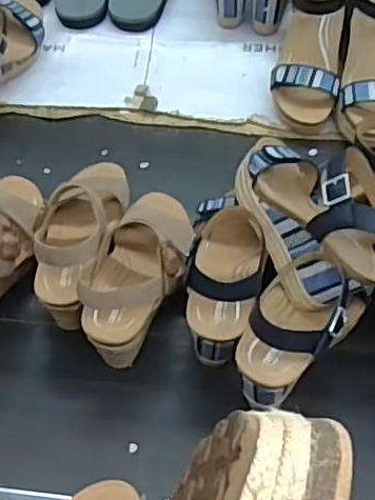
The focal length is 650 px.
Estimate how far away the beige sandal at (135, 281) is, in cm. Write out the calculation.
Opposite edges: (174, 198), (92, 346)
Physical size ≈ 18.7 cm
Size in the image = √((174 - 92)² + (346 - 198)²) = 169 px
Depth = focal length × physical size / size in the image = 650 × 18.7 / 169 = 71.9 cm
